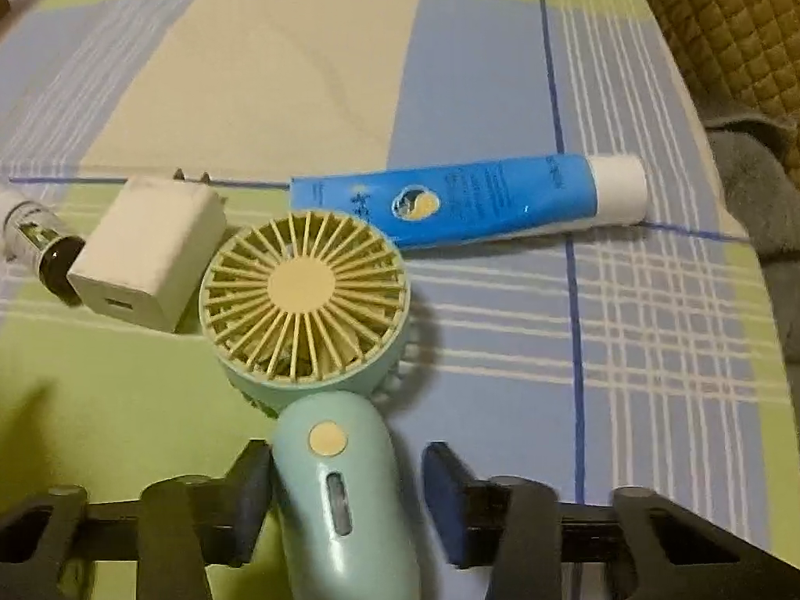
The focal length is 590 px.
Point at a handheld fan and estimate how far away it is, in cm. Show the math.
Location: (321, 353)
Edges: (201, 328), (409, 287)
Size in pixels = sqrt((409 - 201)^2 + (328 - 287)^2) = 212 px
True size: about 5.5 cm
Distance = focal length * true size / size in pixels = 590 * 5.5 / 212 = 15.3 cm
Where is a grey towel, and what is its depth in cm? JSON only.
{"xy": [795, 260], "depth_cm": 46.2}
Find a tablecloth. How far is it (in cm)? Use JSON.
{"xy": [270, 71], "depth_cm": 28.2}
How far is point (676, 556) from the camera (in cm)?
7.1
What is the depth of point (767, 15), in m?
0.430
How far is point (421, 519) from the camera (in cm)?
15.9
